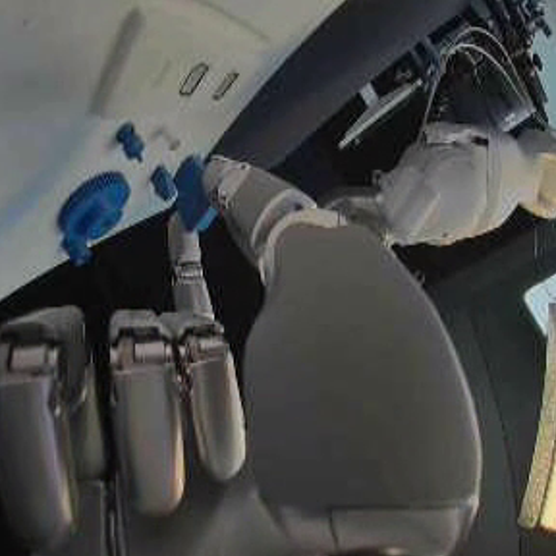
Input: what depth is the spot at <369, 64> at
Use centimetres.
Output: 40 cm
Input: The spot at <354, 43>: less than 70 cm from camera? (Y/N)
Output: Y
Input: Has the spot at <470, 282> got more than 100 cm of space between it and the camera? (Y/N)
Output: Y
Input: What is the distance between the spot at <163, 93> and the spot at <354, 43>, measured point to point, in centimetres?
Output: 26 cm
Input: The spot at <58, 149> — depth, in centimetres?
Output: 10 cm
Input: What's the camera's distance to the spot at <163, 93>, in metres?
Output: 0.13 m
